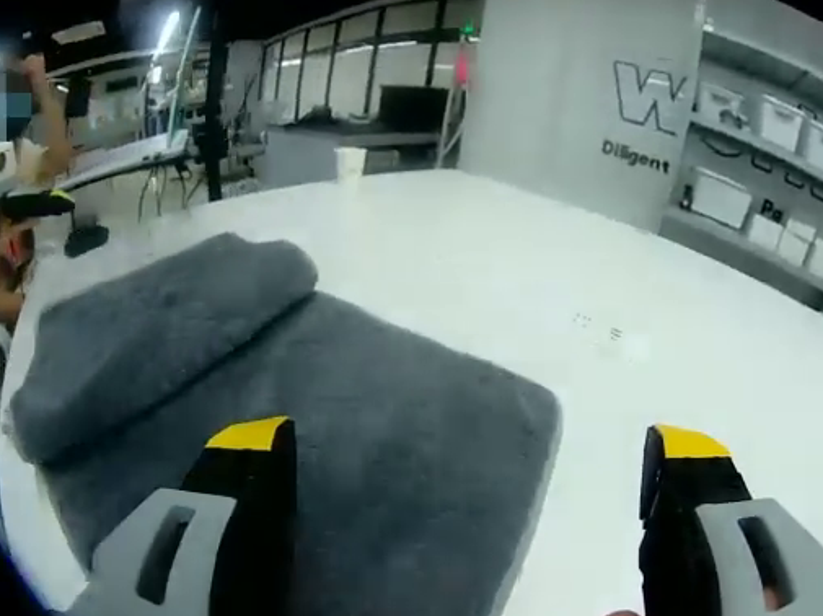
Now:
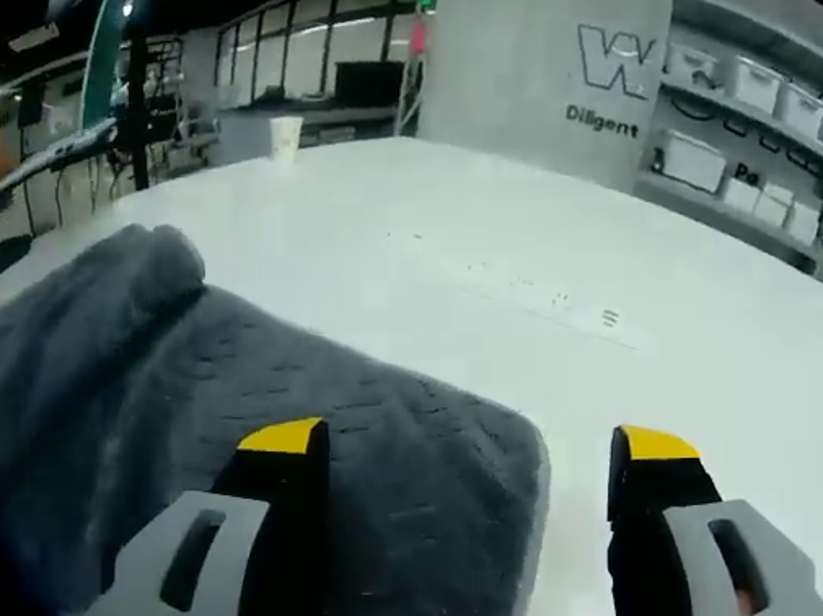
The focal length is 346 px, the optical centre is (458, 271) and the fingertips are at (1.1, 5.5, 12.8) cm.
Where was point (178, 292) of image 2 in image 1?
[298, 294]
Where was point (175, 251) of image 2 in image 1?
[297, 264]
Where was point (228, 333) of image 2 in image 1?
[344, 327]
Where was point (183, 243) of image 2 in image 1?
[302, 259]
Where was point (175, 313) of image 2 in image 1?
[292, 312]
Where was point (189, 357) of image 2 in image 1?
[315, 343]
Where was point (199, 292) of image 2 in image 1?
[311, 296]
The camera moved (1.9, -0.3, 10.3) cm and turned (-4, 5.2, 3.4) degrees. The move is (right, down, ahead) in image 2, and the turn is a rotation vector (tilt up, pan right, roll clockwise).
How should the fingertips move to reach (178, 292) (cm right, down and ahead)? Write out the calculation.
Same point in image 1: (298, 294)
Lens distortion: too large to triangulate
Depth by eye: about 18.1 cm
Right of the camera: about -19.5 cm
Down from the camera: about 1.4 cm
From the fingertips = (right, down, depth) - fingertips = (-19.5, 1.4, 18.1) - (1.1, 5.5, 12.8) = (-20.6, -4.1, 5.3) cm
Between the fingers? no
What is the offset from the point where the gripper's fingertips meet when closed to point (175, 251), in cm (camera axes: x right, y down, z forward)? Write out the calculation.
Same point in image 1: (297, 264)
Lens distortion: too large to triangulate
Depth by eye: about 17.6 cm
Right of the camera: about -19.3 cm
Down from the camera: about -1.4 cm
From the fingertips = (right, down, depth) - fingertips = (-19.3, -1.4, 17.6) - (1.1, 5.5, 12.8) = (-20.4, -6.9, 4.8) cm
Between the fingers? no
